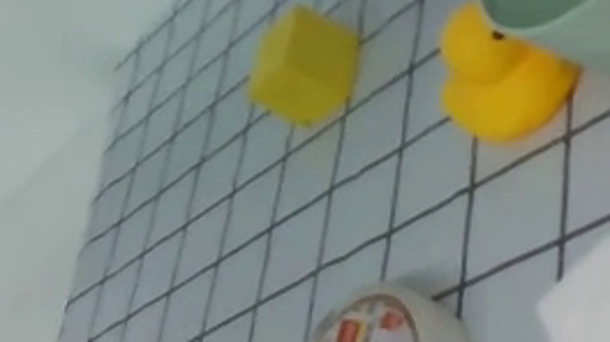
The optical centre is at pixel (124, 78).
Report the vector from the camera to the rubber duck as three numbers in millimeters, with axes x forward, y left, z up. (438, -119, -2)
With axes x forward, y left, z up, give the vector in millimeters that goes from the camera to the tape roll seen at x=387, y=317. (461, -87, -79)
